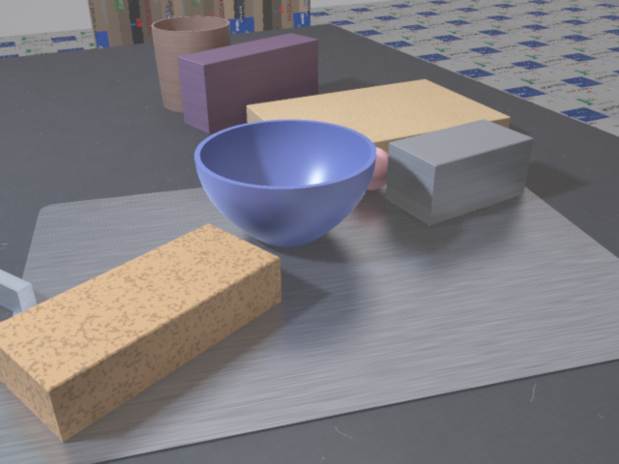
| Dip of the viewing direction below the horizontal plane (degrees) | 30 |
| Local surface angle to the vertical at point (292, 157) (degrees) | 27 |
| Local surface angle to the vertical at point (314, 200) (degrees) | 10 |
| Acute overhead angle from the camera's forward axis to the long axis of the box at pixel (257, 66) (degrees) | 47 |
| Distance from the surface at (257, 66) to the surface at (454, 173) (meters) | 0.295 |
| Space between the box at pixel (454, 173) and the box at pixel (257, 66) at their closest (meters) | 0.232 |
